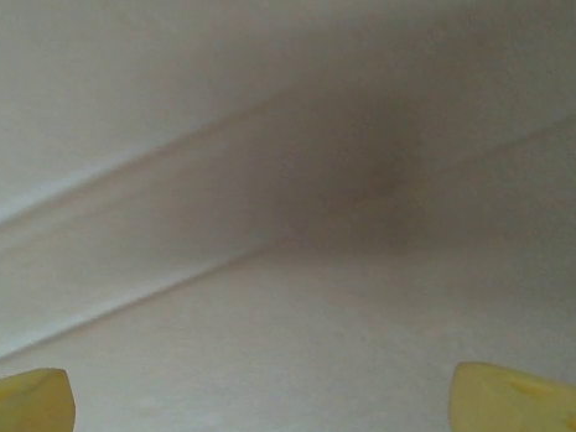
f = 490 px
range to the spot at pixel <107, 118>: 21.1 centimeters
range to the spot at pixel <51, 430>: 8.2 centimeters
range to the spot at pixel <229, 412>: 18.8 centimeters
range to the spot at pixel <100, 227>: 20.6 centimeters
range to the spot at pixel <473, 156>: 18.1 centimeters
